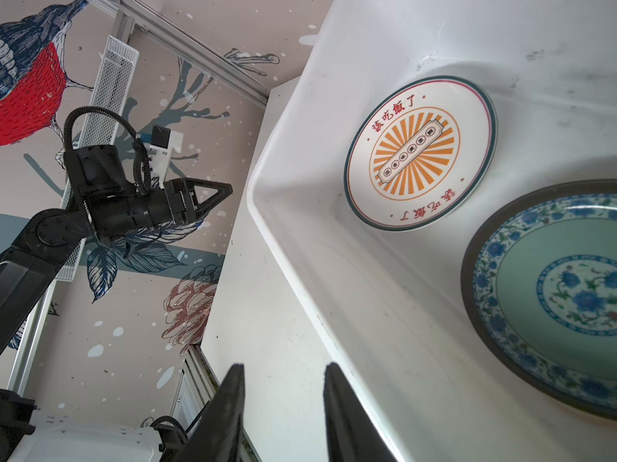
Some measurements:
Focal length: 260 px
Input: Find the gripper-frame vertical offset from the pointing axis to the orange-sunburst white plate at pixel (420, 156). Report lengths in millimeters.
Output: Looks like 18 millimeters up.
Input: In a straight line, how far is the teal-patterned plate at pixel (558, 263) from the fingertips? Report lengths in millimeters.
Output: 244 millimeters away.
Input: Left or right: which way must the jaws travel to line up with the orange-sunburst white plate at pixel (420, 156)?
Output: Pretty sure it's right.
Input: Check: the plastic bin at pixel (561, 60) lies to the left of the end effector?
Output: no
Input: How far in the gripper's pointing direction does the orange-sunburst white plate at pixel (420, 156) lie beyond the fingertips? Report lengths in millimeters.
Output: 251 millimeters in the pointing direction.
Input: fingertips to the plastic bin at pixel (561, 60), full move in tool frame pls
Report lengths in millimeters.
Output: It's 255 millimeters right, 108 millimeters up and 210 millimeters forward in the gripper's frame.
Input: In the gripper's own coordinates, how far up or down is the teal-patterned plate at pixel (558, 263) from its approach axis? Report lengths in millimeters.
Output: It's 28 millimeters down.
